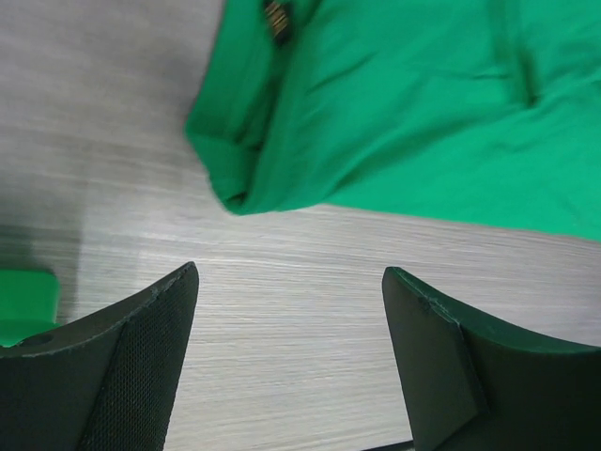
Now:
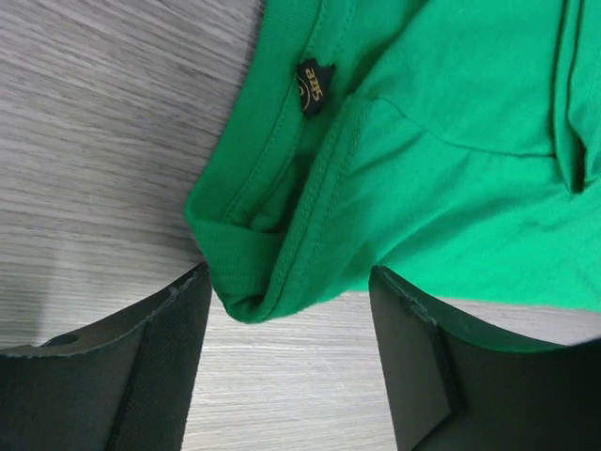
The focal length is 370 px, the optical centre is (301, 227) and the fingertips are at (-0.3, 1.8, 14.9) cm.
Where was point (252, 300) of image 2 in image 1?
[239, 197]
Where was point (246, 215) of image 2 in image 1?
[233, 135]
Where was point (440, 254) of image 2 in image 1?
[410, 171]
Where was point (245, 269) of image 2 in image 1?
[234, 173]
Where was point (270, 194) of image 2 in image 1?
[251, 117]
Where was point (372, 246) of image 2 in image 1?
[340, 159]
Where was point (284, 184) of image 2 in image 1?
[262, 108]
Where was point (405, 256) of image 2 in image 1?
[375, 169]
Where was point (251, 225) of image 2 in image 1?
[238, 141]
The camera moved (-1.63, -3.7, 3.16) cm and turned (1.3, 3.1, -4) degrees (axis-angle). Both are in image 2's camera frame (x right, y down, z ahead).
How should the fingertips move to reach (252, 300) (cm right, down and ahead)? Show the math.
Match in image 1: (239, 197)
Lens distortion: small
With the camera's turn undone = (239, 197) rotated by (-1.3, -3.1, 4) degrees = (220, 200)
Disparity in y = 200 - 300 = -100 px
Pixels from centre = 200 - 227 = -27 px
Depth = (focal length · move down - pixels from centre · move ahead) / disparity = (370 · (-3.7) - (-27) · 3.16) / (-100) = (-1369 - (-85.32)) / (-100) = -1283.68 / (-100) = 12.8 cm
Right of the camera = (x - centre x) · depth / focal length = (252 - 301) · 12.8 / 370 = -1.7 cm
Down from the camera = (y - centre y) · depth / focal length = (300 - 227) · 12.8 / 370 = 2.5 cm
From the fingertips = (right, down, depth) - fingertips = (-1.7, 2.5, 12.8) - (-0.3, 1.8, 14.9) = (-1.4, 0.7, -2.1) cm
Is that point where the fingertips would close? maybe
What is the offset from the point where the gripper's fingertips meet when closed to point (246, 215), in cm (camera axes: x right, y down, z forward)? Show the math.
Match in image 1: (233, 135)
Lens distortion: small
With the camera's turn undone = (233, 135) rotated by (-1.3, -3.1, 4) degrees = (219, 138)
Disparity in y = 138 - 215 = -77 px
Pixels from centre = 138 - 227 = -89 px
Depth = (focal length · move down - pixels from centre · move ahead) / disparity = (370 · (-3.7) - (-89) · 3.16) / (-77) = (-1369 - (-281.24)) / (-77) = -1087.76 / (-77) = 14.1 cm
Right of the camera = (x - centre x) · depth / focal length = (246 - 301) · 14.1 / 370 = -2.1 cm
Down from the camera = (y - centre y) · depth / focal length = (215 - 227) · 14.1 / 370 = -0.5 cm
From the fingertips = (right, down, depth) - fingertips = (-2.1, -0.5, 14.1) - (-0.3, 1.8, 14.9) = (-1.8, -2.3, -0.8) cm
Is that point where the fingertips would close? no
